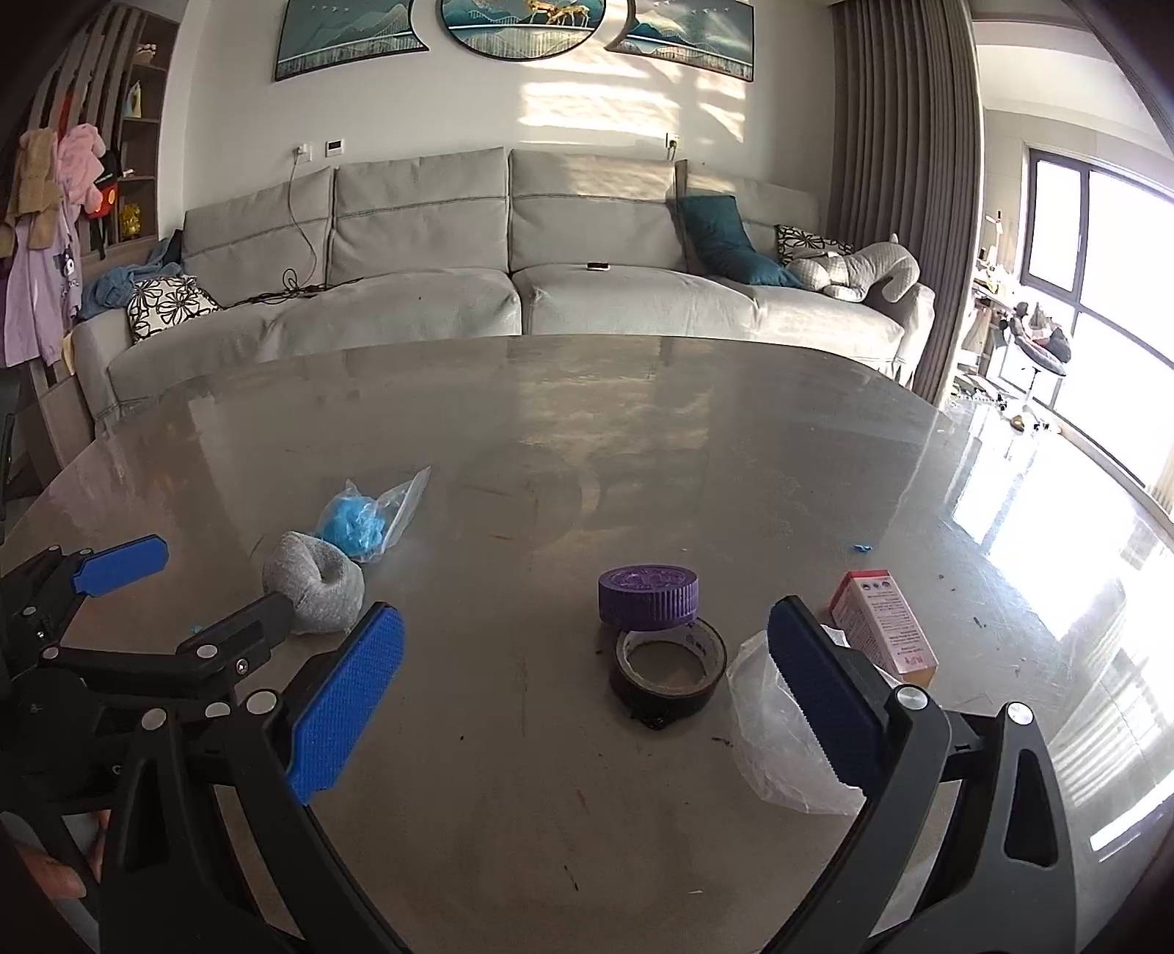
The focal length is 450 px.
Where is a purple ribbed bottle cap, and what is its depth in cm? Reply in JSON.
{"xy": [646, 597], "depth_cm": 18.8}
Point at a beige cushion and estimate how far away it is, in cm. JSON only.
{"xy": [434, 210], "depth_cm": 145.4}
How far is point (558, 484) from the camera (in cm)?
31.6
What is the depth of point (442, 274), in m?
1.274
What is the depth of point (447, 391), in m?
0.456
